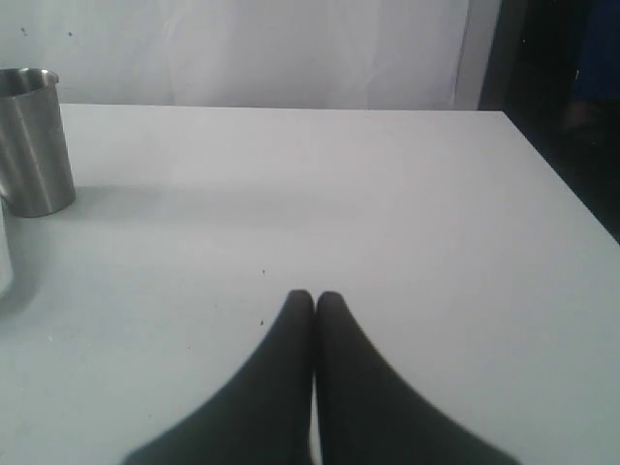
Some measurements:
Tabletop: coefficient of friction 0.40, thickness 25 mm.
If you measured from the camera, would point x=151, y=213 or point x=464, y=167 be closer?
point x=151, y=213

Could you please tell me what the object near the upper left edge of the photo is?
It is a metal cup.

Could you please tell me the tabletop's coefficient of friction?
0.40

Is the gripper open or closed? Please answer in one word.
Closed

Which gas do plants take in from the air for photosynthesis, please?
Carbon dioxide

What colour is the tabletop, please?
The tabletop is white.

What is the distance between the camera and point x=223, y=438? A rough figure will do.
around 60 millimeters

Depth to point x=366, y=43, please. A rough figure will do.
around 681 millimeters

What depth would a depth sensor at the camera report for the tumbler at x=31, y=140? A rough figure will do.
around 428 millimeters

